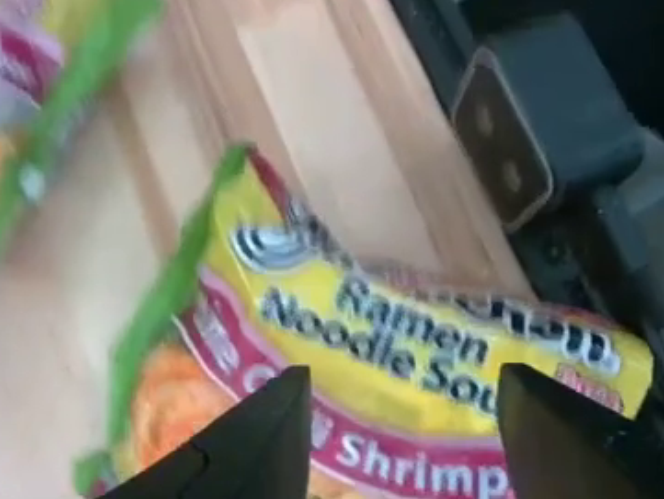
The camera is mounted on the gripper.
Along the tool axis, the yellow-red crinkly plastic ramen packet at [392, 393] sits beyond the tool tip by 1.2 in.
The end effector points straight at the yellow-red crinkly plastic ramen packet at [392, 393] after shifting 0.1 in to the left and 0.7 in down.
